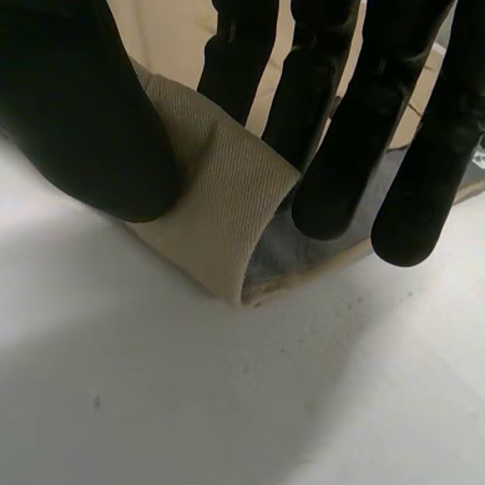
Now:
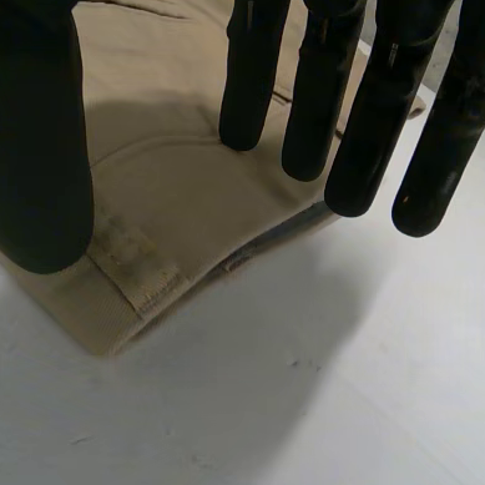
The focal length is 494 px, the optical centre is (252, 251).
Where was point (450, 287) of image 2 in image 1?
out of view
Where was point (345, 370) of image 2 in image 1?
out of view
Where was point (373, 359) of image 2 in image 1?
out of view
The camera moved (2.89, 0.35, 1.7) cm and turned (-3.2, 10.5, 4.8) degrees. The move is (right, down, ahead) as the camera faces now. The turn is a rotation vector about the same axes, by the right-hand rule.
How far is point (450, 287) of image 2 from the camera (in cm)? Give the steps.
In image 1: out of view, so can't triangulate
Depth ≈ 21.6 cm
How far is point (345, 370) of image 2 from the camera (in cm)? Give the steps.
In image 1: out of view, so can't triangulate
Depth ≈ 14.7 cm
